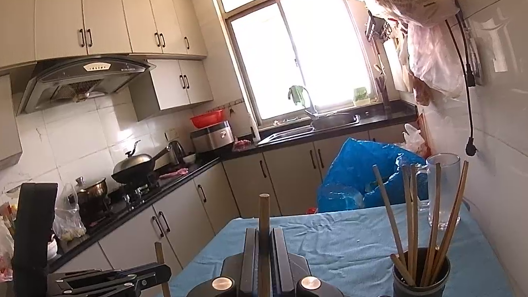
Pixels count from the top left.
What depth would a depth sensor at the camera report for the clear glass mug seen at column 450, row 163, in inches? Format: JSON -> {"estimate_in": 15.7}
